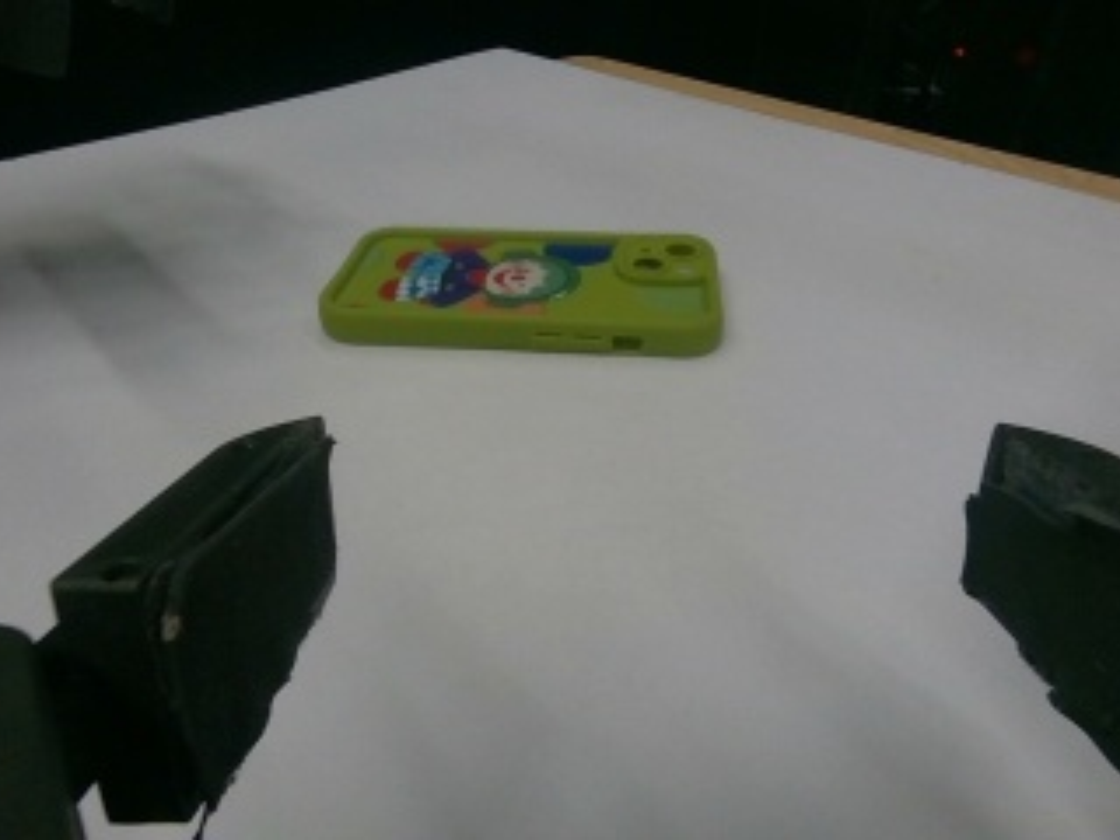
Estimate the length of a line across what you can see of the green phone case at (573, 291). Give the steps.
Actual span ≈ 14.9 cm
Opposite edges: (331, 281), (719, 297)
Apparent span = √((719 − 331)² + (297 − 281)²) = 388 px
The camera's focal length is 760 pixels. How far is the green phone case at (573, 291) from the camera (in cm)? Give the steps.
Distance = focal length × actual span ÷ apparent span = 760 × 14.9 ÷ 388 = 29.2 cm
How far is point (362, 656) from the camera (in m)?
0.178
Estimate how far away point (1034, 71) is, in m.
1.538
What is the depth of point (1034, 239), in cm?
34.4
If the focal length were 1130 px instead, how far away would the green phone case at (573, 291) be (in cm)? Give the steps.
Distance = focal length × actual span ÷ apparent span = 1130 × 14.9 ÷ 388 = 43.4 cm
